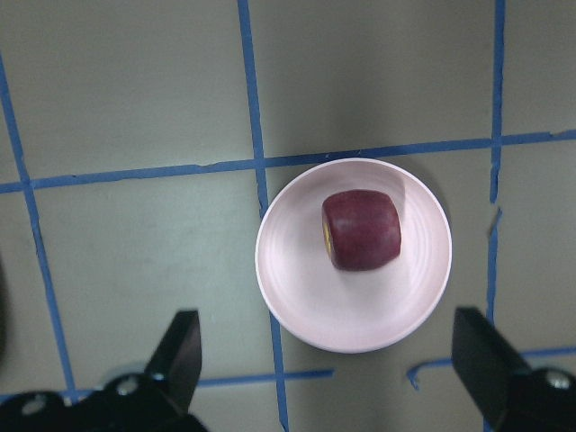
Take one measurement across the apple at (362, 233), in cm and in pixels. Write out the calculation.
Actual size ≈ 7.4 cm
Edge pixels: (356, 189), (367, 269)
Size in pixels = √((367 − 356)² + (269 − 189)²) = 81 px
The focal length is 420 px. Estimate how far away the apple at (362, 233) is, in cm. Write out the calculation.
Depth = focal length × actual size ÷ size in pixels = 420 × 7.4 ÷ 81 = 38.4 cm
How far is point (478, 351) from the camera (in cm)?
12.3
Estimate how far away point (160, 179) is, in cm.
43.2
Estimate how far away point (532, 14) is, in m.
0.399
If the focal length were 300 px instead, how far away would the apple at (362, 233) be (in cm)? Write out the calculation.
Depth = focal length × actual size ÷ size in pixels = 300 × 7.4 ÷ 81 = 27.4 cm
